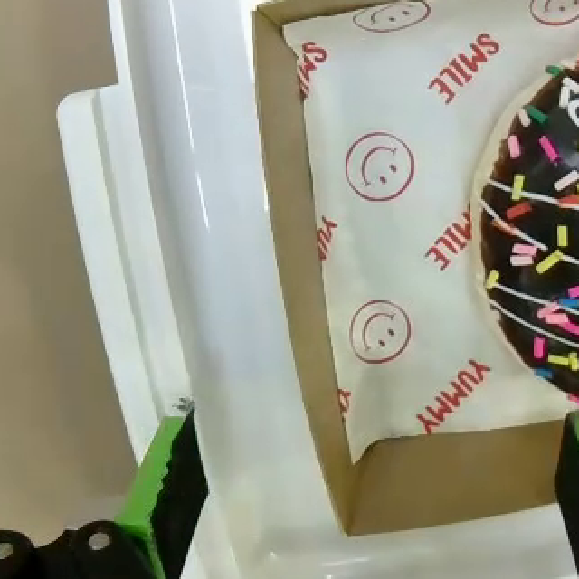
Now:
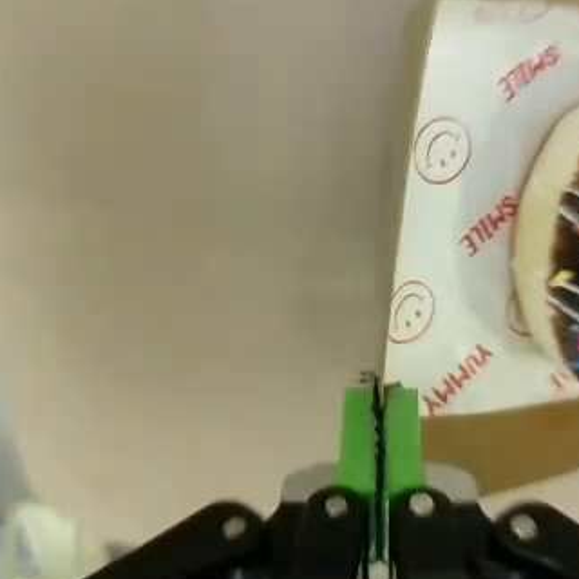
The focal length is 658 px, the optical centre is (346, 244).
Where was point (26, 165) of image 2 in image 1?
out of view
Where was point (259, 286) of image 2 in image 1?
out of view
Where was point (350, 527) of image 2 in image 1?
on the gripper
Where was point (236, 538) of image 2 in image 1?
on the gripper
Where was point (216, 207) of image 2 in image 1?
out of view
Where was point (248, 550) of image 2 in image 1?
on the gripper
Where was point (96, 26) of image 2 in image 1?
out of view
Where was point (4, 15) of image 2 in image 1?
out of view
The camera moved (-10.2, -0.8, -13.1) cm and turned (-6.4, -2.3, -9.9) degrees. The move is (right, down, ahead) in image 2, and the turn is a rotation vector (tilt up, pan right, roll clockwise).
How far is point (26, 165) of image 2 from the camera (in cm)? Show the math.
Same point in image 1: out of view, so can't triangulate
Depth ≈ 31.1 cm
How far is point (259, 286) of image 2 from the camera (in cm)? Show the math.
Same point in image 1: out of view, so can't triangulate
Depth ≈ 32.7 cm
